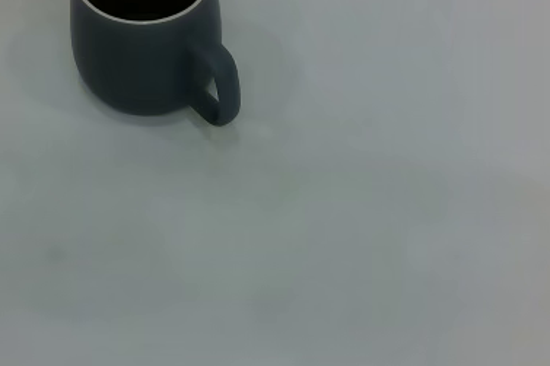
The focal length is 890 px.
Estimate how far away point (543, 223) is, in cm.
54.5
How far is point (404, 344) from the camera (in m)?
0.50
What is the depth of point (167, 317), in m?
0.51
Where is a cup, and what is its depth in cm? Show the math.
Position in the image: (133, 57)
Edges: (73, 50), (220, 15)
Apparent size = sqrt((220 - 73)^2 + (50 - 15)^2) = 151 px
Physical size ≈ 9.3 cm
Depth = focal length * physical size / apparent size = 890 * 9.3 / 151 = 54.8 cm
